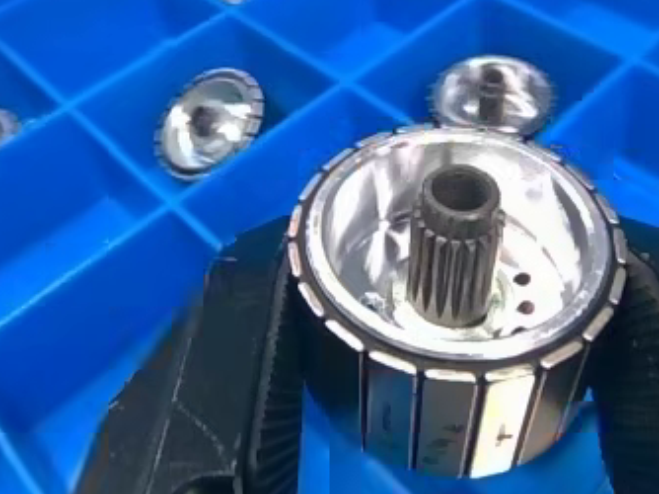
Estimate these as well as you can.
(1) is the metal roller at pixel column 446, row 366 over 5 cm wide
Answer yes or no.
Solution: No.
